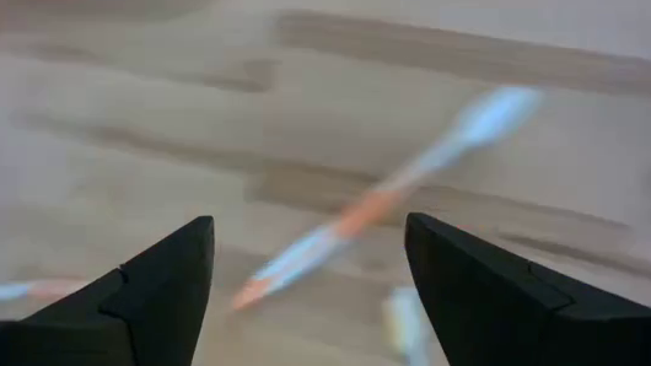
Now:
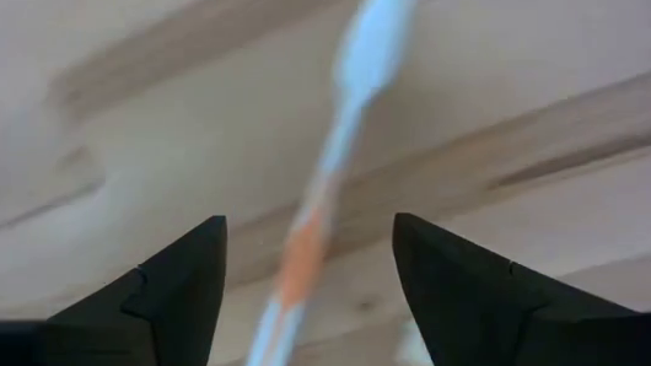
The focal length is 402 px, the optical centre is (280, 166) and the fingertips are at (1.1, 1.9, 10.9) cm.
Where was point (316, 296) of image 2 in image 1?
[355, 242]
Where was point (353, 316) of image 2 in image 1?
[357, 268]
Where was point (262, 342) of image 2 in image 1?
[293, 253]
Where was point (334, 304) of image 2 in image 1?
[354, 254]
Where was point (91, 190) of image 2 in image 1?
[251, 90]
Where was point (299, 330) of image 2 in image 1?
[324, 258]
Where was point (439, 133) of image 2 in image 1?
[489, 186]
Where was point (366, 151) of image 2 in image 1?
[443, 171]
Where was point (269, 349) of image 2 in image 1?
[296, 260]
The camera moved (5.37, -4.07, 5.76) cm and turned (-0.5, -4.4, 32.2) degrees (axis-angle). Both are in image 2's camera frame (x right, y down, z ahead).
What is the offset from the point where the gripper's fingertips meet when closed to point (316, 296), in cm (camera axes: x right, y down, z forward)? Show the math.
Match in image 1: (355, 242)
Lens distortion: small
With the camera's turn undone = (355, 242) rotated by (0.5, 4.4, -32.2) degrees = (415, 179)
Disparity in y = 179 - 296 = -117 px
Pixels from centre = 179 - 166 = 13 px
Depth = (focal length * move down - pixels from centre * move ahead) / disparity = (402 * (-4.07) - 13 * 5.76) / (-117) = (-1636.14 - 74.88) / (-117) = -1711.02 / (-117) = 14.6 cm
Right of the camera = (x - centre x) * depth / focal length = (316 - 280) * 14.6 / 402 = 1.3 cm
Down from the camera = (y - centre y) * depth / focal length = (296 - 166) * 14.6 / 402 = 4.7 cm
Offset = (right, down, depth) - fingertips = (1.3, 4.7, 14.6) - (1.1, 1.9, 10.9) = (0.2, 2.8, 3.7) cm
Between the fingers? no
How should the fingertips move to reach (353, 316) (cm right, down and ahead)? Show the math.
Match in image 1: (357, 268)
Lens distortion: small
With the camera's turn undone = (357, 268) rotated by (0.5, 4.4, -32.2) degrees = (431, 200)
Disparity in y = 200 - 316 = -116 px
Pixels from centre = 200 - 166 = 34 px
Depth = (focal length * move down - pixels from centre * move ahead) / disparity = (402 * (-4.07) - 34 * 5.76) / (-116) = (-1636.14 - 195.84) / (-116) = -1831.98 / (-116) = 15.8 cm
Right of the camera = (x - centre x) * depth / focal length = (353 - 280) * 15.8 / 402 = 2.9 cm
Down from the camera = (y - centre y) * depth / focal length = (316 - 166) * 15.8 / 402 = 5.9 cm
Offset = (right, down, depth) - fingertips = (2.9, 5.9, 15.8) - (1.1, 1.9, 10.9) = (1.8, 4.0, 4.9) cm
Between the fingers? no
